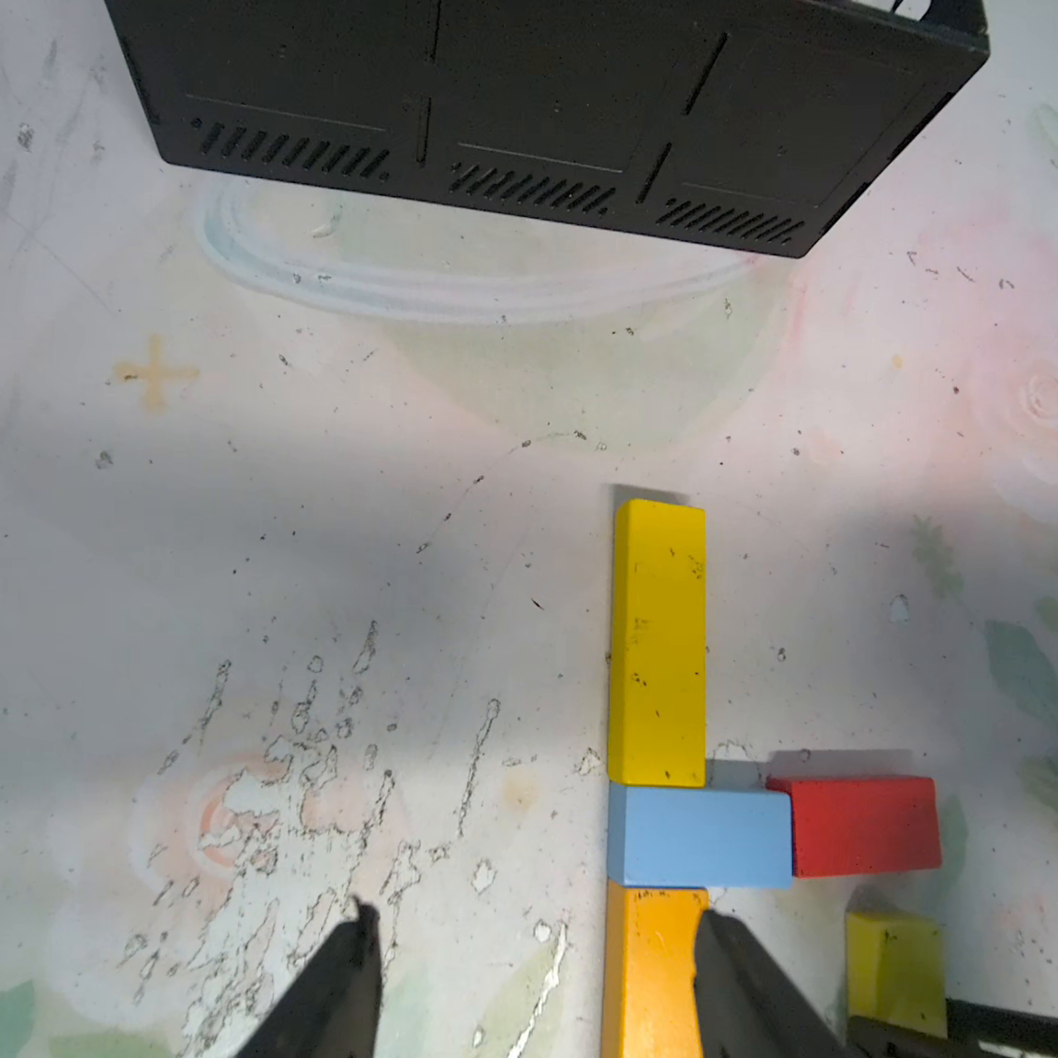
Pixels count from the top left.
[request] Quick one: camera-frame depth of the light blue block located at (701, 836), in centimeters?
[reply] Somewhere near 19.9 centimeters.
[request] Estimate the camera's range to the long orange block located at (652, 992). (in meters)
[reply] Approximately 0.189 meters.
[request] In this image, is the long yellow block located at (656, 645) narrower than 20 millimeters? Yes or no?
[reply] No
